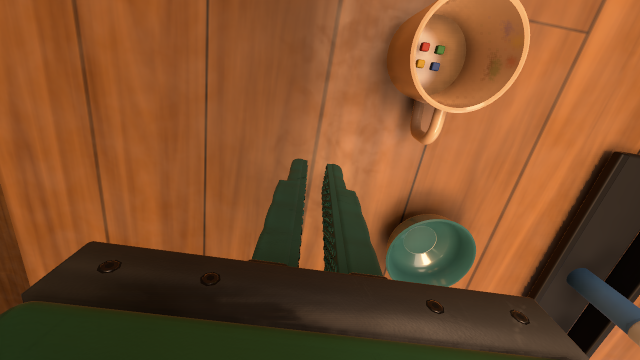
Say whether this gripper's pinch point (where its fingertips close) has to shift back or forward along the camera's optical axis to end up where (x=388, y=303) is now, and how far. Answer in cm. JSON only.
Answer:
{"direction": "back", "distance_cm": 13.7}

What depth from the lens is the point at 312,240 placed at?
1.247 feet

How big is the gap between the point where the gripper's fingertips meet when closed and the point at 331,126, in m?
0.128

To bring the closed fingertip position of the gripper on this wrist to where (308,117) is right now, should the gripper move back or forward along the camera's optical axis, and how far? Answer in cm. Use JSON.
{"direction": "forward", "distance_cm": 10.8}

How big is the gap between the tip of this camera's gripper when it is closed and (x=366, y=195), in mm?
161

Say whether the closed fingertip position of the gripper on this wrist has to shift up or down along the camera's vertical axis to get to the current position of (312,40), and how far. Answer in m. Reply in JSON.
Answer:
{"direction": "up", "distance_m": 0.143}

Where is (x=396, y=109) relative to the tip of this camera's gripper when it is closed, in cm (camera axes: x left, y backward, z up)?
(-9.1, -10.6, 7.8)

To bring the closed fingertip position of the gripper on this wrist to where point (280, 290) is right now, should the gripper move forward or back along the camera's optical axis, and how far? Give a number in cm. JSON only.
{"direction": "back", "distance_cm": 13.9}

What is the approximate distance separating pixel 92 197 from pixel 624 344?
852 mm

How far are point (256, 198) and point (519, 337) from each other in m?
0.316

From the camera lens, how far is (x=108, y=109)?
1.022 ft

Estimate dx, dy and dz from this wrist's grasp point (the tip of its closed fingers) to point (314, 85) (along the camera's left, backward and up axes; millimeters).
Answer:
(2, -95, 101)

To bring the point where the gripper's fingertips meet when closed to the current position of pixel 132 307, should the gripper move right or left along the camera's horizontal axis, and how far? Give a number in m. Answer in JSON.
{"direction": "left", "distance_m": 0.036}

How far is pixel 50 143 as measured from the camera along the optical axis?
32.6 cm

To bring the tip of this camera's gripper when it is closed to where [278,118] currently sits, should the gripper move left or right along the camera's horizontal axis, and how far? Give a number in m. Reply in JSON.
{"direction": "left", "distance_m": 0.044}

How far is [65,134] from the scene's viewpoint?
0.322 m

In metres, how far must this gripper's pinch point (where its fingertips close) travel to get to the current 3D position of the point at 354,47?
0.164

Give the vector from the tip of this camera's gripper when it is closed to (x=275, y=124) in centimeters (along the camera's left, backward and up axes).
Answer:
(4.8, -11.1, 6.2)

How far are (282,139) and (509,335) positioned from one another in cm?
28.7

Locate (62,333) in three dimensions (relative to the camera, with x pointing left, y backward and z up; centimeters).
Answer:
(4.7, -5.0, -2.8)
